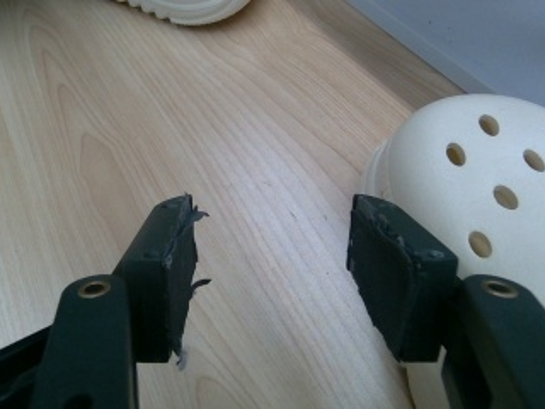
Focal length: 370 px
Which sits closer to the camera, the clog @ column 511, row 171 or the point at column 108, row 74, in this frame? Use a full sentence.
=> Comparing how far the clog @ column 511, row 171 and the point at column 108, row 74 are from the camera, the nearer is the clog @ column 511, row 171.
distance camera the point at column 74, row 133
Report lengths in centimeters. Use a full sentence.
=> The camera is separated from the point at column 74, row 133 by 24.2 cm.
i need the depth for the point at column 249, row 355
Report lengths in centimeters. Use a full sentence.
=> The distance between the lens and the point at column 249, row 355 is 17.1 cm.
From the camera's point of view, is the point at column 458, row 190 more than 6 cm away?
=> yes
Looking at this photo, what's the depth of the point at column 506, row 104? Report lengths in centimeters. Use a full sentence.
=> Along the camera's viewing axis, the point at column 506, row 104 is 15.2 cm out.
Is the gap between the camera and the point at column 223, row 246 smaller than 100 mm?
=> no
